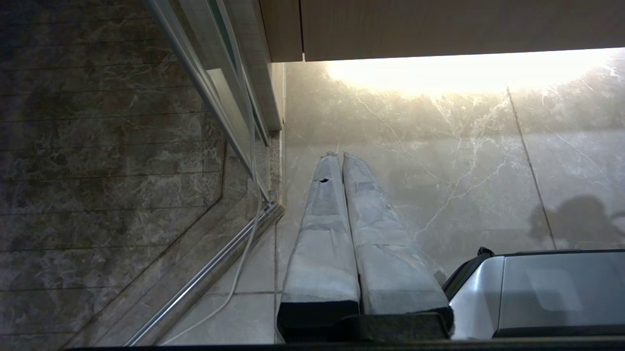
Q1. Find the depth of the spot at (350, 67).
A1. I'd say 914 millimetres.

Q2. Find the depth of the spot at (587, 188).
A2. I'd say 739 millimetres.

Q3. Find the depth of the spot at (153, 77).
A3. I'd say 920 millimetres.

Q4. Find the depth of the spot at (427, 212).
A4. I'd say 747 millimetres.

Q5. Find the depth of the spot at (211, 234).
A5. I'd say 743 millimetres.

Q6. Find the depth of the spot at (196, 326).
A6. I'd say 687 millimetres.

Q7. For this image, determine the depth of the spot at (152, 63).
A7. The depth is 939 millimetres.

